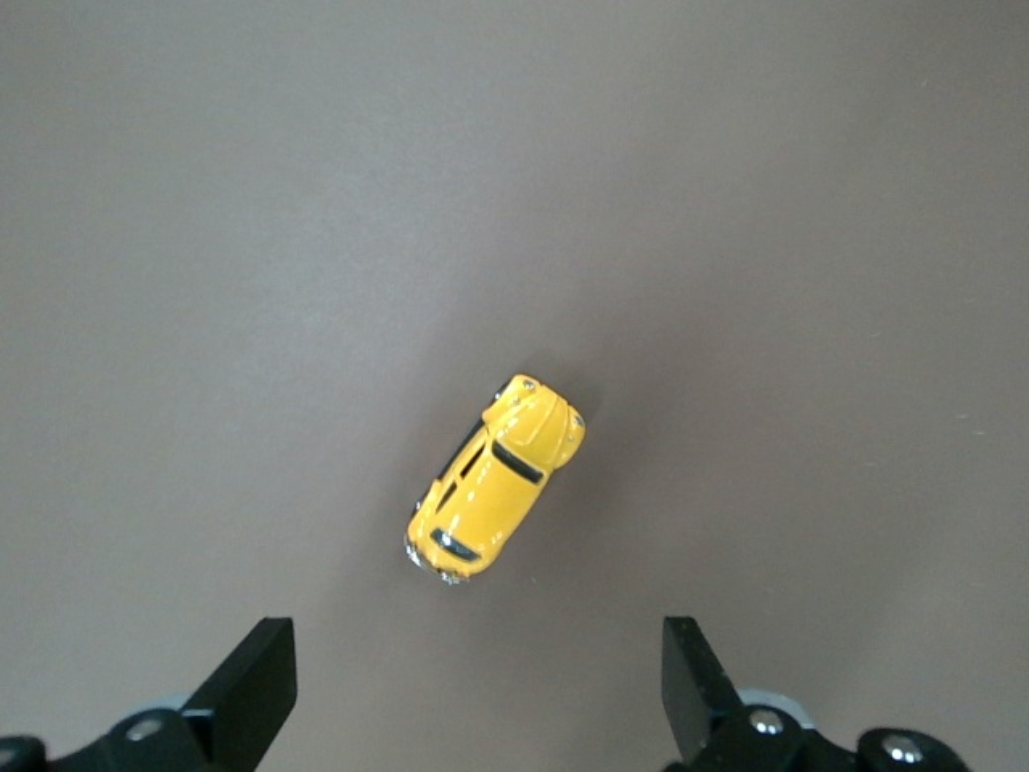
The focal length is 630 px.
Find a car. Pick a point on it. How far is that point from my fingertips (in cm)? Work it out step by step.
Where the fingertips would meet: pixel (480, 628), depth ~ 16.4 cm
Car: pixel (526, 433), depth ~ 29.3 cm
Ahead = object depth - fingertip depth = 29.3 - 16.4 = 12.9 cm
Right of the fingertips ~ 1.4 cm
Down from the fingertips ~ -4.3 cm
Straight-line distance = sqrt(ahead**2 + right**2 + down**2) = sqrt(12.9**2 + 1.4**2 + (-4.3)**2) = 13.7 cm
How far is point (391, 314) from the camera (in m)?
0.308
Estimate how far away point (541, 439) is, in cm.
29.5
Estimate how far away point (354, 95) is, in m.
0.294
